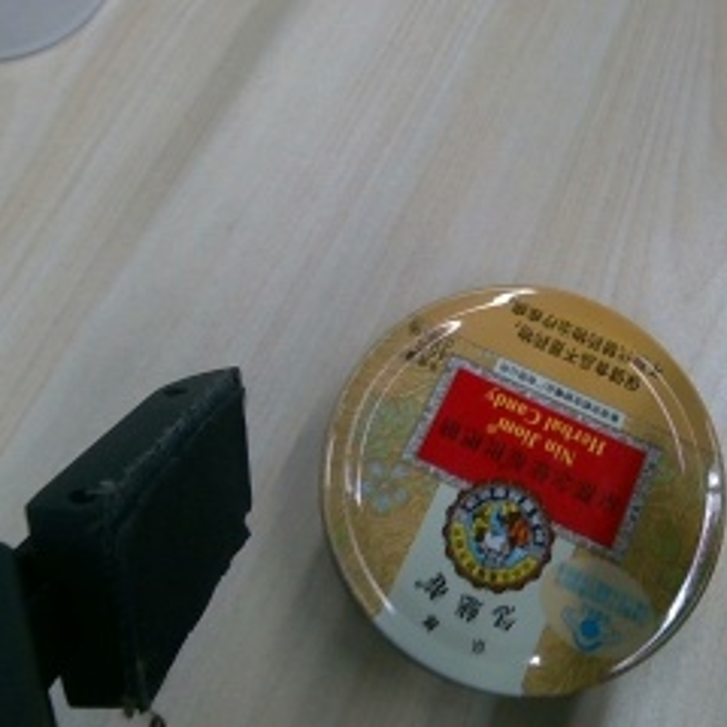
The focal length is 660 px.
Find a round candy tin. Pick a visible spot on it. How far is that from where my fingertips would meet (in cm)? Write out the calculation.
Where the fingertips would meet: pixel (504, 407), depth ≈ 11.4 cm
Round candy tin: pixel (525, 477), depth ≈ 11.3 cm
Forward = object depth − fingertip depth = 11.3 − 11.4 = -0.1 cm
Right of the fingertips ≈ 0.4 cm
Down from the fingertips ≈ 1.2 cm
Straight-line distance = √(forward² + right² + down²) = √((-0.1)² + 0.4² + 1.2²) = 1.3 cm
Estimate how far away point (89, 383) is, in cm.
13.7
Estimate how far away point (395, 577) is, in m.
0.106
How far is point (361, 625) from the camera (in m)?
0.126
